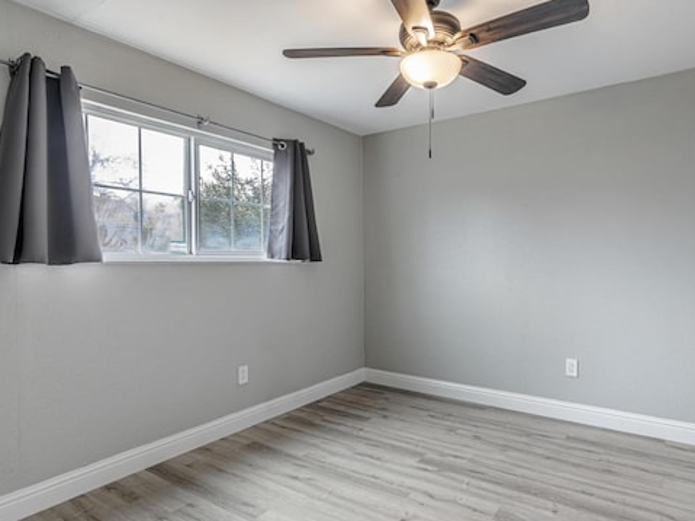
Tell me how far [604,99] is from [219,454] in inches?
133

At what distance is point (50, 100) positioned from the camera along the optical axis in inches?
87.4

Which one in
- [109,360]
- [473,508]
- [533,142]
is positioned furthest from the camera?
[533,142]

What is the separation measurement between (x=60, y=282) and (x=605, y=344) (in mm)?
3237

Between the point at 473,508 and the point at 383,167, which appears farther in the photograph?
the point at 383,167

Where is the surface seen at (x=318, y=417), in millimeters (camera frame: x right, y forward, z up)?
(-203, 3311, -1159)

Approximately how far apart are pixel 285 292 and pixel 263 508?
5.25 feet

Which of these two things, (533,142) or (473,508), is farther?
(533,142)

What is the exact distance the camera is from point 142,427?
2610 mm

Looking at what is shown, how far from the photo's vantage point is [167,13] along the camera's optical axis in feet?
7.26

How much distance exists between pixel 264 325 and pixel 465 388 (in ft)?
5.50

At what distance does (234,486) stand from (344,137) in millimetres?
2871

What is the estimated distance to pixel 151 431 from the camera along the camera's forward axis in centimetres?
265

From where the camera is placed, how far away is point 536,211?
318 cm

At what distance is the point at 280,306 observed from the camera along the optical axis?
340cm

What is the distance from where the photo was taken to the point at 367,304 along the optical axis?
419cm

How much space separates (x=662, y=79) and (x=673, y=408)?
2093 millimetres

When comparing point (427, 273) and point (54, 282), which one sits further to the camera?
point (427, 273)

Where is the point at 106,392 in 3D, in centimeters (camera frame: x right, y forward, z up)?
(-125, 245, -69)

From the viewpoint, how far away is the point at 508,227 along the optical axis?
3.31m

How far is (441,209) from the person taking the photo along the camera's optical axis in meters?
3.68

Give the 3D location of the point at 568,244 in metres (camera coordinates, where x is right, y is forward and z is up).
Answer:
(1.58, 3.03, 0.11)

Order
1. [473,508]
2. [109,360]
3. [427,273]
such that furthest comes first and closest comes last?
[427,273] → [109,360] → [473,508]
